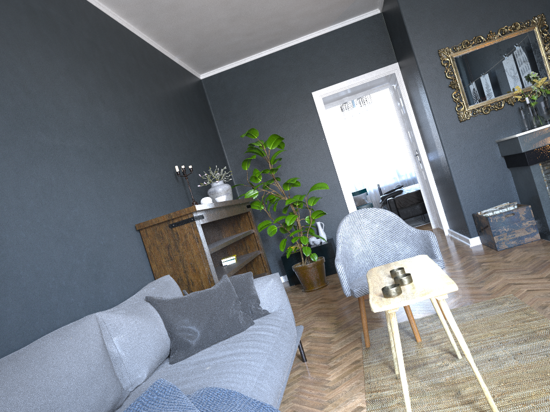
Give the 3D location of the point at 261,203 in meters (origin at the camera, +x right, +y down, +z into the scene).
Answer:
(-0.15, -0.12, 5.52)

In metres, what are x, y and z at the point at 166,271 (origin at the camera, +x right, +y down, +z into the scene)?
(-0.75, 0.40, 3.29)

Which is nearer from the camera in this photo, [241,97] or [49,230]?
[49,230]

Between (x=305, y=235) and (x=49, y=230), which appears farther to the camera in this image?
(x=305, y=235)

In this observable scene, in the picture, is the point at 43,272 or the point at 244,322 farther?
the point at 244,322

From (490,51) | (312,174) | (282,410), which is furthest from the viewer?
(312,174)

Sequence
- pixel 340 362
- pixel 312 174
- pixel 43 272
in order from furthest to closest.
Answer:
pixel 312 174 → pixel 340 362 → pixel 43 272

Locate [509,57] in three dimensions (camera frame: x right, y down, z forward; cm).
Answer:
(234, -156, 475)

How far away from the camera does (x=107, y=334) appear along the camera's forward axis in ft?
6.90

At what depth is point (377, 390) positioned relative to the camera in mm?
2297

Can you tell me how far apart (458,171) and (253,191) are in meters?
2.19

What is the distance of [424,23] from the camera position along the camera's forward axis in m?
4.88

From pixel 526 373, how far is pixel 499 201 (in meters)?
3.21

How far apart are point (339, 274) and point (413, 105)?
370 centimetres

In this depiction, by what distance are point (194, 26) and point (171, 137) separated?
3.95ft

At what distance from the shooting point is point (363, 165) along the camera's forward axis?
1065cm

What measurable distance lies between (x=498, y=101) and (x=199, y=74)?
3691 mm

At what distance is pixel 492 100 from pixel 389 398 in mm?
3680

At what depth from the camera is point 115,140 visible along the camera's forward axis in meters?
3.41

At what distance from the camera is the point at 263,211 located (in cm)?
642

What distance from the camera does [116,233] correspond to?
9.92 feet

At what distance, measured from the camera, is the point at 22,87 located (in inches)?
99.6

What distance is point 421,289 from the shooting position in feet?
5.75
